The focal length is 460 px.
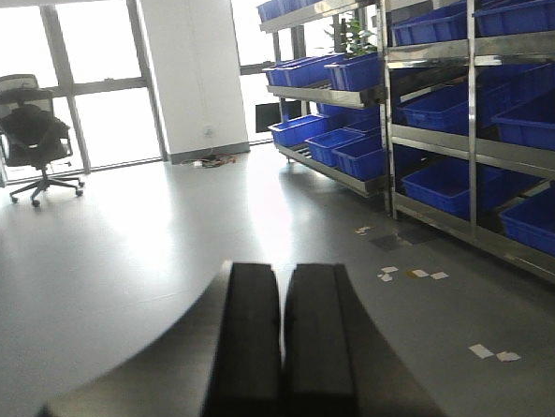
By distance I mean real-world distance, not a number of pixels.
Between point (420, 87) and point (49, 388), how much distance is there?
2.276 m

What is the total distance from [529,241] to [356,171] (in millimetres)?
1170

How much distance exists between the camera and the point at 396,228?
2.627 meters

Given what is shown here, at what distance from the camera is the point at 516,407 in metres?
1.323

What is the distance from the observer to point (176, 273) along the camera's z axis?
7.790 ft

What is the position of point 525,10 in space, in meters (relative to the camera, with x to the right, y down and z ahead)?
(0.860, -0.686, 1.603)

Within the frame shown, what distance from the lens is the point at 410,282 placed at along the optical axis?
2.040 m

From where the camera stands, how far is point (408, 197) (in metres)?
2.564

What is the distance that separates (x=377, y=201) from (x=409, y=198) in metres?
0.551

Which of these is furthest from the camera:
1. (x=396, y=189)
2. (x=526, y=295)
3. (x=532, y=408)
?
(x=396, y=189)

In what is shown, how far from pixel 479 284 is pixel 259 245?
1.145m

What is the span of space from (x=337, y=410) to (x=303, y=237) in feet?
8.469

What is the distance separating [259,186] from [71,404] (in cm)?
372.9

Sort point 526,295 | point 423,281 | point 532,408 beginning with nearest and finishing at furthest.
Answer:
point 532,408, point 526,295, point 423,281

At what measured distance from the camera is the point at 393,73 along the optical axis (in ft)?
8.320

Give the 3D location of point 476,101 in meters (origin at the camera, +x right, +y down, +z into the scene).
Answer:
(0.825, -0.443, 1.924)

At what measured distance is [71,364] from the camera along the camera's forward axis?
172.6 centimetres

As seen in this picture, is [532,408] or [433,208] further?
[433,208]

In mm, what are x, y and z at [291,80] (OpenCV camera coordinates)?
(111, -1009, 3599)

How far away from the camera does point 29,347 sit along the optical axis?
6.099 ft

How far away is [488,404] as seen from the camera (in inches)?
52.99

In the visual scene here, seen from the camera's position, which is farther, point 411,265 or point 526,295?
point 411,265

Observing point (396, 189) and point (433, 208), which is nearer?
point (433, 208)
